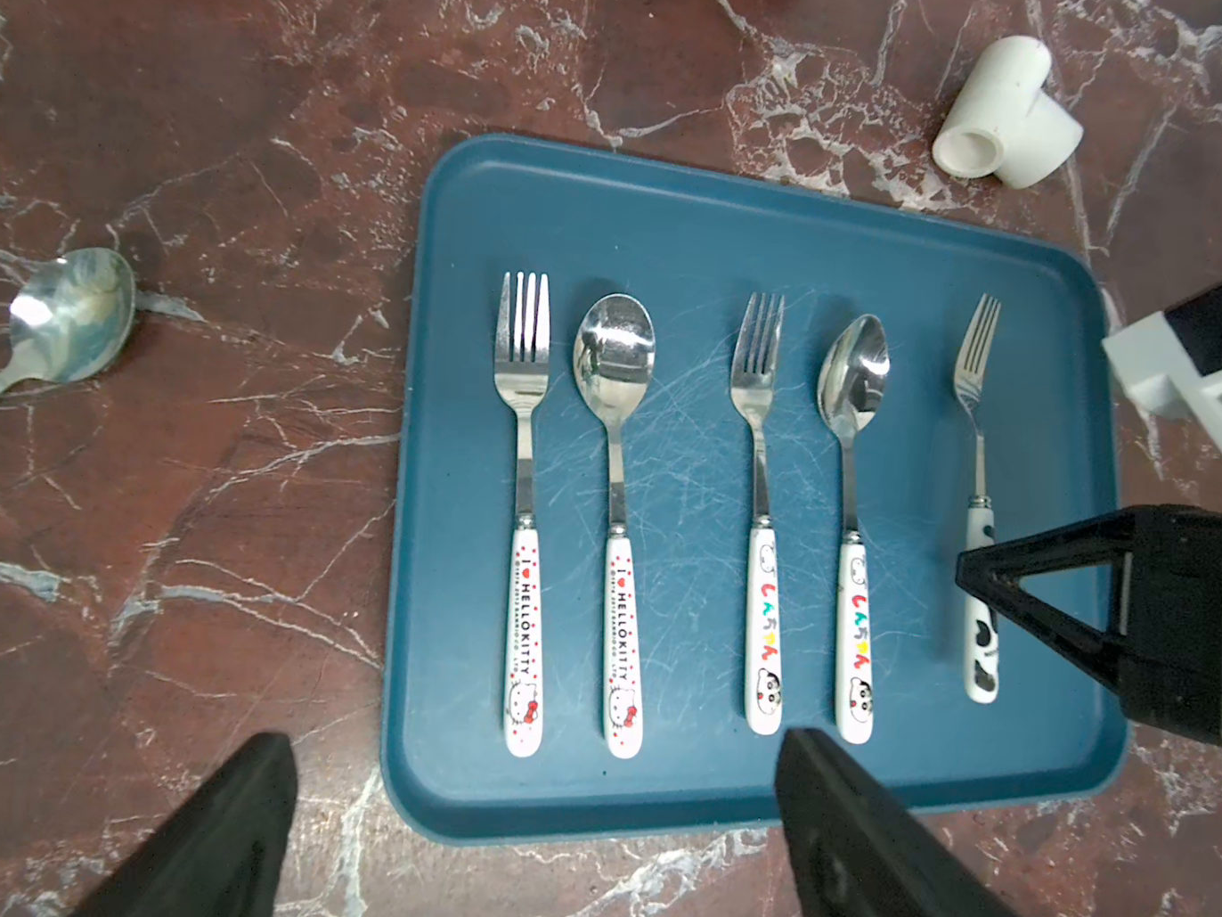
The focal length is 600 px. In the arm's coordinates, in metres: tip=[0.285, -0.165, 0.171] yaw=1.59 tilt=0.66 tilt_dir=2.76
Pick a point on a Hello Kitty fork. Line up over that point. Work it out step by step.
Hello Kitty fork: at (523, 531)
Spot straight below the gripper: (427, 602)
Offset right in the image ~ 0.037 m
Offset up in the image ~ 0.026 m
Image right, in the arm's axes = (cos(yaw), sin(yaw)) = (cos(1.59), sin(1.59)) = (-0.019, 1.000)
Image up, in the arm's axes = (-sin(yaw), cos(yaw)) = (-1.000, -0.019)
Move = offset right * image right + offset up * image up = 0.037 * (-0.019, 1.000) + 0.026 * (-1.000, -0.019) = (-0.027, 0.037) m
New position = tip + move = (0.285, -0.165) + (-0.027, 0.037) = (0.258, -0.128) m
Distance to move = sqrt((-0.027)**2 + 0.037**2) = 0.046 m
Lined up before the move (within 0.02 m)? 0.046 >= 0.02, so no
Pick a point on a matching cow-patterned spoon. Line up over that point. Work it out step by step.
Matching cow-patterned spoon: at (70, 317)
Spot straight below the gripper: (427, 602)
Offset right in the image ~ -0.121 m
Offset up in the image ~ 0.095 m
Image right, in the arm's axes = (cos(yaw), sin(yaw)) = (cos(1.59), sin(1.59)) = (-0.019, 1.000)
Image up, in the arm's axes = (-sin(yaw), cos(yaw)) = (-1.000, -0.019)
Move = offset right * image right + offset up * image up = -0.121 * (-0.019, 1.000) + 0.095 * (-1.000, -0.019) = (-0.093, -0.123) m
New position = tip + move = (0.285, -0.165) + (-0.093, -0.123) = (0.192, -0.288) m
Distance to move = sqrt((-0.093)**2 + (-0.123)**2) = 0.154 m
Lined up before the move (within 0.02 m)? 0.154 >= 0.02, so no
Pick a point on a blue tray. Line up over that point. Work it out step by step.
Blue tray: at (699, 207)
Spot straight below the gripper: (427, 602)
Offset right in the image ~ 0.126 m
Offset up in the image ~ 0.169 m
Image right, in the arm's axes = (cos(yaw), sin(yaw)) = (cos(1.59), sin(1.59)) = (-0.019, 1.000)
Image up, in the arm's axes = (-sin(yaw), cos(yaw)) = (-1.000, -0.019)
Move = offset right * image right + offset up * image up = 0.126 * (-0.019, 1.000) + 0.169 * (-1.000, -0.019) = (-0.171, 0.123) m
New position = tip + move = (0.285, -0.165) + (-0.171, 0.123) = (0.114, -0.042) m
Distance to move = sqrt((-0.171)**2 + 0.123**2) = 0.211 m
Lined up before the move (within 0.02 m)? 0.211 >= 0.02, so no
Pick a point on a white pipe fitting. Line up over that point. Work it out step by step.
White pipe fitting: at (1004, 114)
Spot straight below the gripper: (427, 602)
Offset right in the image ~ 0.283 m
Offset up in the image ~ 0.220 m
Image right, in the arm's axes = (cos(yaw), sin(yaw)) = (cos(1.59), sin(1.59)) = (-0.019, 1.000)
Image up, in the arm's axes = (-sin(yaw), cos(yaw)) = (-1.000, -0.019)
Move = offset right * image right + offset up * image up = 0.283 * (-0.019, 1.000) + 0.220 * (-1.000, -0.019) = (-0.225, 0.279) m
New position = tip + move = (0.285, -0.165) + (-0.225, 0.279) = (0.060, 0.114) m
Distance to move = sqrt((-0.225)**2 + 0.279**2) = 0.358 m
Lined up before the move (within 0.02 m)? 0.358 >= 0.02, so no
